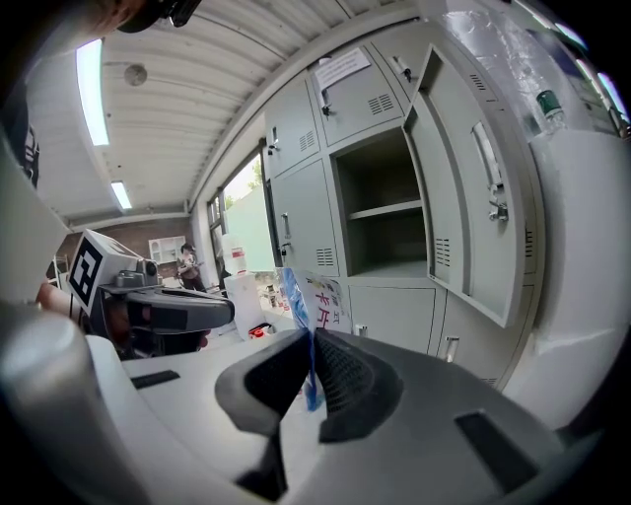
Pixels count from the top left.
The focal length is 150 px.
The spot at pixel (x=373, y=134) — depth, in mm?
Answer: 351 millimeters
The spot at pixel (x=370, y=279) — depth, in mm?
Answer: 439 millimeters
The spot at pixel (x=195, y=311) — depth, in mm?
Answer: 106 millimeters
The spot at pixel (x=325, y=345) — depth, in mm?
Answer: 90 millimeters
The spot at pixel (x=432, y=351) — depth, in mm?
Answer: 333 millimeters
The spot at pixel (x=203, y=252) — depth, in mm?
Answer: 3042 millimeters
